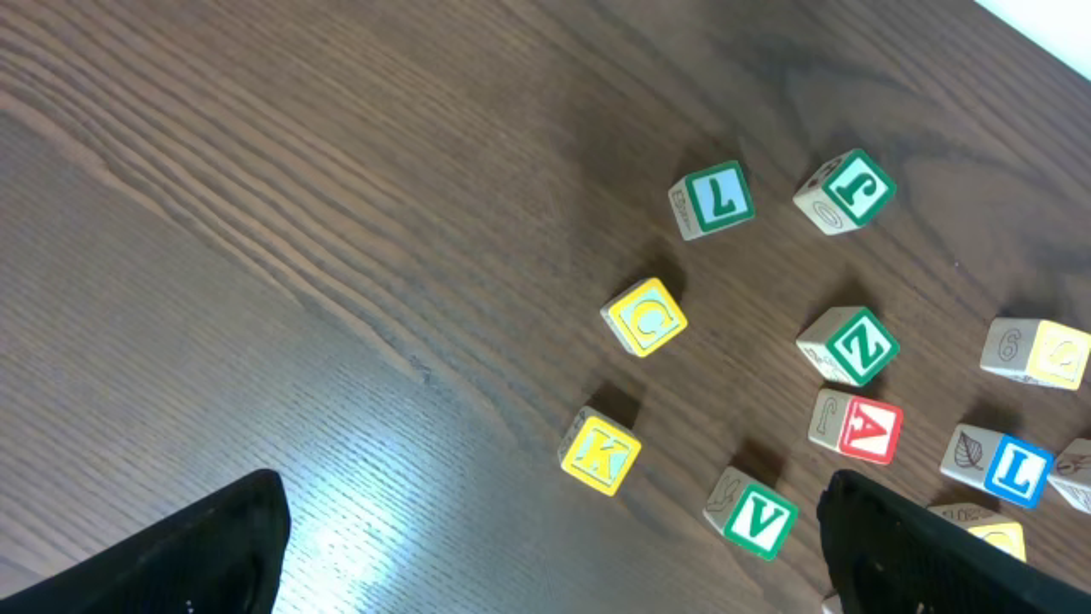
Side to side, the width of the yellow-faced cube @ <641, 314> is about 3 centimetres.
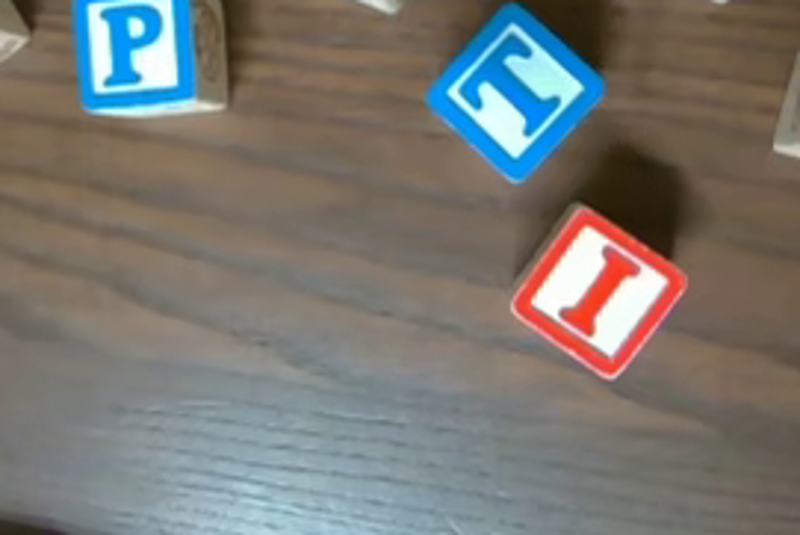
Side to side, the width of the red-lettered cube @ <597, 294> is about 3 centimetres.
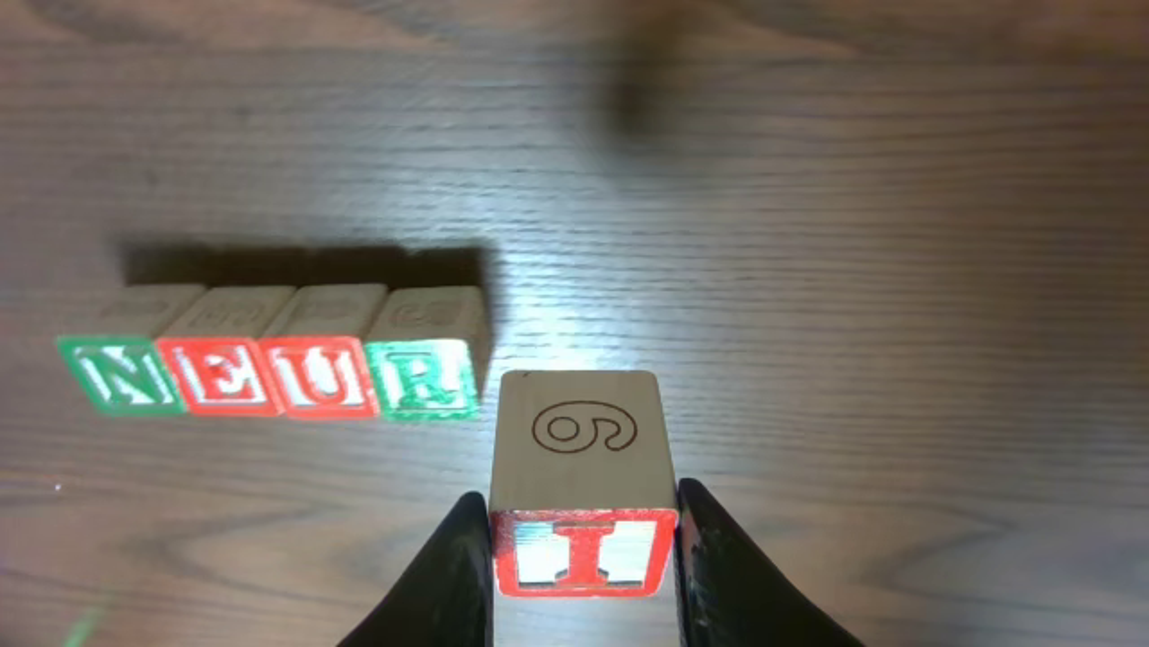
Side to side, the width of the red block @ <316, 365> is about 3 centimetres.
